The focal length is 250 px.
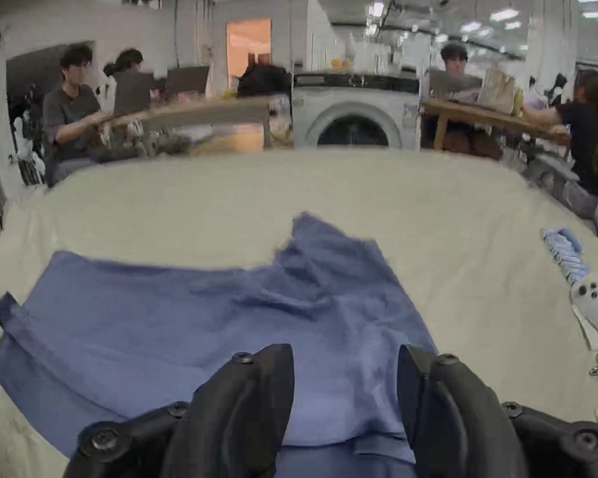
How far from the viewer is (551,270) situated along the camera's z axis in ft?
0.911

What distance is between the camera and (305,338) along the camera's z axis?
259mm

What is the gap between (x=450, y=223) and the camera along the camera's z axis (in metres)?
0.447

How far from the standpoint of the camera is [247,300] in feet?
1.002

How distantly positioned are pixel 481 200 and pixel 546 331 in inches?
17.46

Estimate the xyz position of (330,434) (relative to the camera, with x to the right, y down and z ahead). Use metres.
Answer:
(0.019, 0.165, 0.170)

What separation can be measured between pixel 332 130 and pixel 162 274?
3.278ft

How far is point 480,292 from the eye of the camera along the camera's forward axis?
10.95 inches

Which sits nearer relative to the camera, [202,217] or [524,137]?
[202,217]

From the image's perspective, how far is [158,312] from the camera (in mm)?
317

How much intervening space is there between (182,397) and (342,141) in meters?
1.166

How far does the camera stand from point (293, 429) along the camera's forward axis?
0.591 ft

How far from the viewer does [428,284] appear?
310mm

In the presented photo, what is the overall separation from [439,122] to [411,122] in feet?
0.457

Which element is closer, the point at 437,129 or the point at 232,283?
the point at 232,283

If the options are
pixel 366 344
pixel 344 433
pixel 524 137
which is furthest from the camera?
pixel 524 137

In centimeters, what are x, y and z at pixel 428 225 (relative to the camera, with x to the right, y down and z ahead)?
(25.1, -2.6, 44.4)

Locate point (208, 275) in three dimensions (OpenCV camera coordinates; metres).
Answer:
(-0.137, 0.053, 0.365)

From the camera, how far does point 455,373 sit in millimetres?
63

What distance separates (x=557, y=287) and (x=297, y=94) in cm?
118.4

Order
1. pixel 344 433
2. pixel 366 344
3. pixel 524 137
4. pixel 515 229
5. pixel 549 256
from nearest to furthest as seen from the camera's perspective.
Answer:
pixel 344 433 < pixel 366 344 < pixel 549 256 < pixel 515 229 < pixel 524 137

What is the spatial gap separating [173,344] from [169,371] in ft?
0.129

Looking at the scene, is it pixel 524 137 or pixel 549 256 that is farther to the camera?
pixel 524 137
